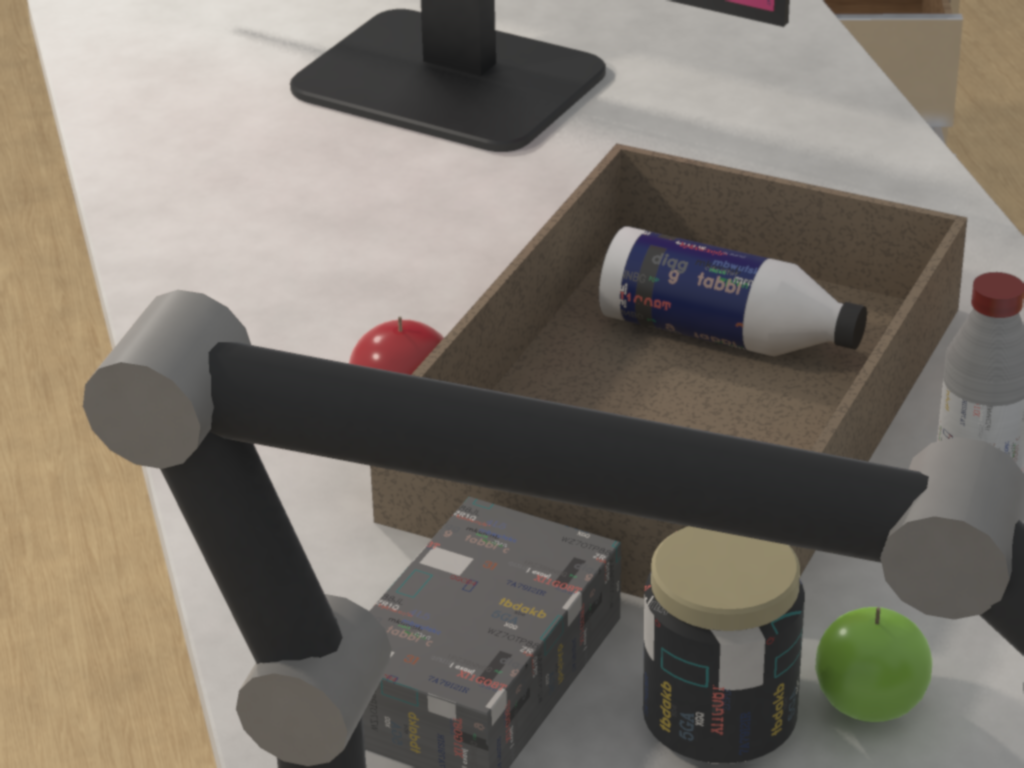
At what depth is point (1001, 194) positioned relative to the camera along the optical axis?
3487mm

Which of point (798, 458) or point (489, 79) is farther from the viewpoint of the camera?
point (489, 79)

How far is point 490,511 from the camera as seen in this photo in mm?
1468

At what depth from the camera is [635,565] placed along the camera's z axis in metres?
1.48

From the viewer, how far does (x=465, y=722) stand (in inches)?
52.52

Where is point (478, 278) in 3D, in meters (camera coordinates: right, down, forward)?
(-0.024, -0.075, 1.789)

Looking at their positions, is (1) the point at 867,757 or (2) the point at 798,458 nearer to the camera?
(2) the point at 798,458

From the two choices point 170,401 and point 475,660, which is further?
point 475,660

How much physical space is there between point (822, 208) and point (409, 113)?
38.8 centimetres

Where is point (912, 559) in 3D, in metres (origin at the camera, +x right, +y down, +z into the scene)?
(0.180, 0.079, 1.125)

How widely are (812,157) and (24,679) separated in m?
1.18

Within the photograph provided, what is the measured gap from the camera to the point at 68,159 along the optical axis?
76.62 inches

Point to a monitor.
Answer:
(467, 72)

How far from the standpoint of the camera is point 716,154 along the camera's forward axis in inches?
76.01

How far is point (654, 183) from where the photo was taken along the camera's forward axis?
1.79 meters

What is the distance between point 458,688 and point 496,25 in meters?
0.91

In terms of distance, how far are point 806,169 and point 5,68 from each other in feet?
7.27

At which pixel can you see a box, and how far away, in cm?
(488,636), 137.5 cm

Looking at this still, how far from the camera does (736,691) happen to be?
133.5cm
